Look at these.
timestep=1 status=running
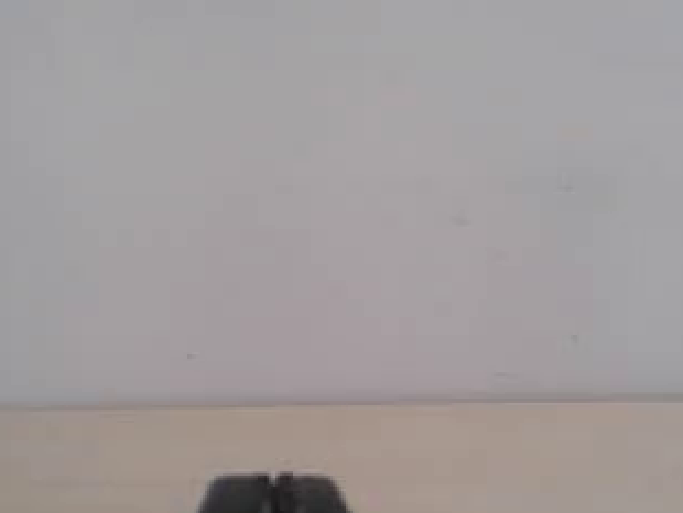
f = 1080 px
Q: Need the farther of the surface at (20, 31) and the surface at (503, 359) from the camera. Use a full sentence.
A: For the surface at (20, 31) versus the surface at (503, 359), the deeper object is the surface at (503, 359).
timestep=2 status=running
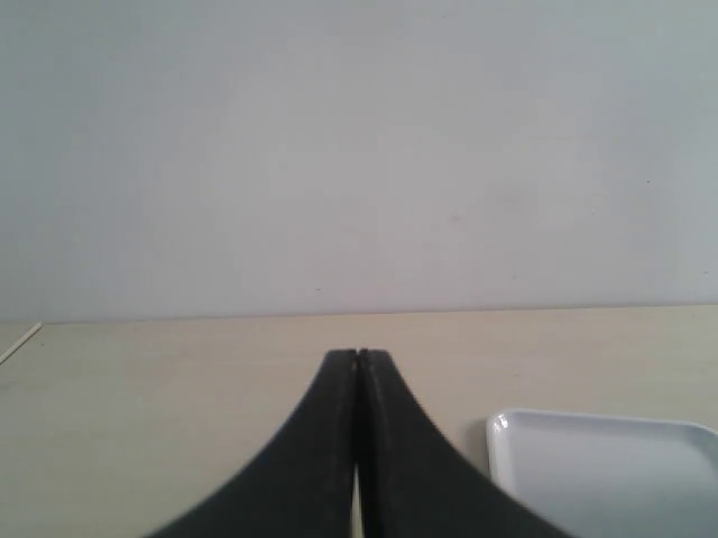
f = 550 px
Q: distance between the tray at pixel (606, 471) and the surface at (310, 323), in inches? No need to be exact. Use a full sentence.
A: Taking depth into account, the tray at pixel (606, 471) and the surface at (310, 323) are 14 inches apart.
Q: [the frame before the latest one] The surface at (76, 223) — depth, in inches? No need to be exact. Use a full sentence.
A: The surface at (76, 223) appears at a camera distance of 26 inches.
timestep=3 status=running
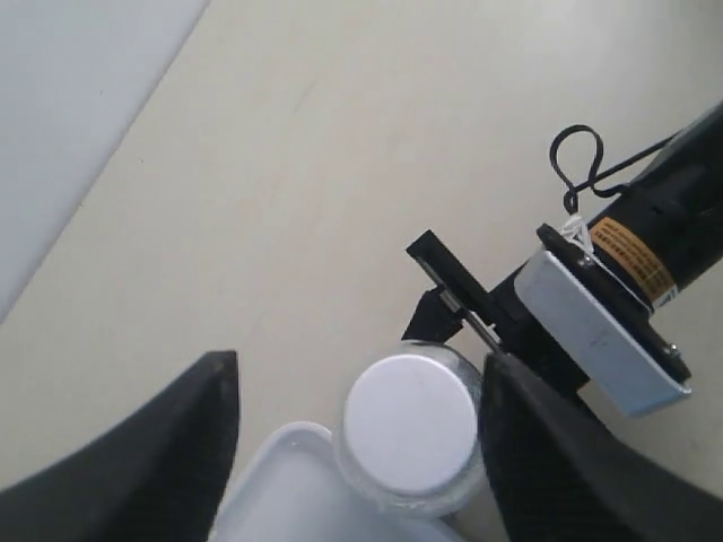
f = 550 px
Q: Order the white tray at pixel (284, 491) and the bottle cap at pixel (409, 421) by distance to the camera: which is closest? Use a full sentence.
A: Looking at the white tray at pixel (284, 491) and the bottle cap at pixel (409, 421), what sits nearer the lens is the bottle cap.
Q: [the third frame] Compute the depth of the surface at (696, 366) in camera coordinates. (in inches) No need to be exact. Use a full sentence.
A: Measured from the camera, the surface at (696, 366) is 14 inches away.
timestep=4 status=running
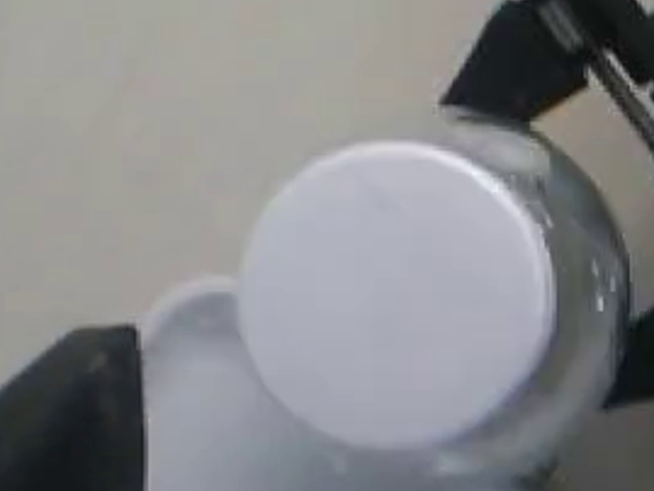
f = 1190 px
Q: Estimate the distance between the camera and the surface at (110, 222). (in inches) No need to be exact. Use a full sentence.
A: Relative to the camera, the surface at (110, 222) sits at a depth of 15 inches.
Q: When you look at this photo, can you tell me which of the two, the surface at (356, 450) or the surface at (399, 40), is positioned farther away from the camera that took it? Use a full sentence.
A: Looking at the surface at (356, 450) and the surface at (399, 40), the one further back is the surface at (399, 40).
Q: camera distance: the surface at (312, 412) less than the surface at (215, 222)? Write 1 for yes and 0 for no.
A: 1
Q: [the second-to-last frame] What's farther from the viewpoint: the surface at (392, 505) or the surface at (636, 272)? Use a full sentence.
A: Measured from the camera, the farther of the surface at (392, 505) and the surface at (636, 272) is the surface at (636, 272).
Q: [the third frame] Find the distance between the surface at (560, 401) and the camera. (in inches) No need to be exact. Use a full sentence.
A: Along the camera's viewing axis, the surface at (560, 401) is 4 inches out.
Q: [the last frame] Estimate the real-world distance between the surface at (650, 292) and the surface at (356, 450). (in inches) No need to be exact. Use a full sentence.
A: Between the surface at (650, 292) and the surface at (356, 450), the distance is 9 inches.
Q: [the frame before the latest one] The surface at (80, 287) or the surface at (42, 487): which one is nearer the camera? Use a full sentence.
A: Checking the surface at (80, 287) against the surface at (42, 487), the one with less depth is the surface at (42, 487).
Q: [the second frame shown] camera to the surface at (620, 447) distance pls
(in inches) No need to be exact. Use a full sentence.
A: Measured from the camera, the surface at (620, 447) is 18 inches away.
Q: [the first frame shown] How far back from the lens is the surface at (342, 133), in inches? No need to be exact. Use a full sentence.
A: Seen from the camera, the surface at (342, 133) lies at a depth of 25 inches.
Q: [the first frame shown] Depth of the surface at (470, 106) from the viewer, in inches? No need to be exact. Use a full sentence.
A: Looking through the camera, the surface at (470, 106) is about 26 inches away.
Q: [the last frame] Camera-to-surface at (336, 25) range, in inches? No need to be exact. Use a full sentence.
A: The z-distance from the camera to the surface at (336, 25) is 15 inches.
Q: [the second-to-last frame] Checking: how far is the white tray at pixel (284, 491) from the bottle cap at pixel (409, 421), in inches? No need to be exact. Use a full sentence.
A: The Euclidean distance from the white tray at pixel (284, 491) to the bottle cap at pixel (409, 421) measures 10 inches.
